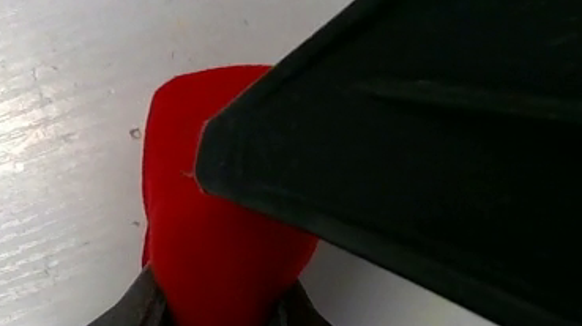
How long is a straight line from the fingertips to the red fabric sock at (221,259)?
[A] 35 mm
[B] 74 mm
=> A
